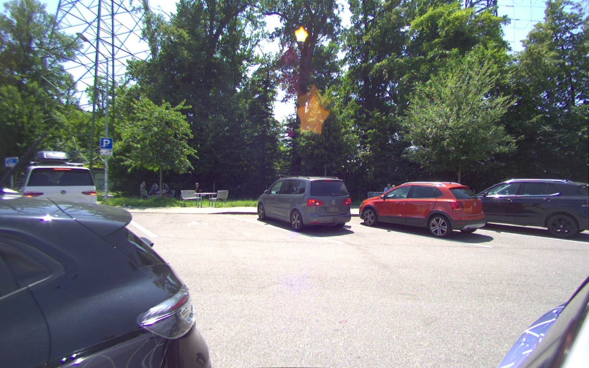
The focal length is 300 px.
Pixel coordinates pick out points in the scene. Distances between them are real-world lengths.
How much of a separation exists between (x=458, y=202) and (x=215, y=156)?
21381mm

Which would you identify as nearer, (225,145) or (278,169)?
(225,145)

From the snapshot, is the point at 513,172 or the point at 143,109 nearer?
the point at 143,109

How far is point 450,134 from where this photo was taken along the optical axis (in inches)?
686

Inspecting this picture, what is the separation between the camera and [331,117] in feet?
61.2

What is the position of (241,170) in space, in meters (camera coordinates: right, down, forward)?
(-4.35, -0.84, 27.23)

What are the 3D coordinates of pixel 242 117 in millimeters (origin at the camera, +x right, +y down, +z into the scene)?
(-4524, -5653, 28443)

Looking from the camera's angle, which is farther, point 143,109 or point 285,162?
point 285,162

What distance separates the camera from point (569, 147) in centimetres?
1981

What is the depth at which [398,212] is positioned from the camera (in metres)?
9.42

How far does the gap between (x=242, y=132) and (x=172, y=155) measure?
10.4m

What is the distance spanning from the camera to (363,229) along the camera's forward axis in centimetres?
943

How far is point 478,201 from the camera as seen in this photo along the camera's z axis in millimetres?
8232

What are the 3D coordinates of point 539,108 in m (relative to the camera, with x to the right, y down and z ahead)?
(17.45, -4.86, 21.35)

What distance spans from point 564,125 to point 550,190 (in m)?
16.9

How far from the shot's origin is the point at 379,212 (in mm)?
10021

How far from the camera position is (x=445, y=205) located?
27.0ft

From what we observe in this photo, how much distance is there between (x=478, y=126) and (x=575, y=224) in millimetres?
10722

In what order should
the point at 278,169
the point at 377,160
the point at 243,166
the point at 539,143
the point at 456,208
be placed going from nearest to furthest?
1. the point at 456,208
2. the point at 539,143
3. the point at 377,160
4. the point at 243,166
5. the point at 278,169

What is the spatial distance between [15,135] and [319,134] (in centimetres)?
2658

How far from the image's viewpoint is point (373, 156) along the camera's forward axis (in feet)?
79.7

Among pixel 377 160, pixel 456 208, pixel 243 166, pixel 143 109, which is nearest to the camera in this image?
pixel 456 208

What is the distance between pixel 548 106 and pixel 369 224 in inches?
808
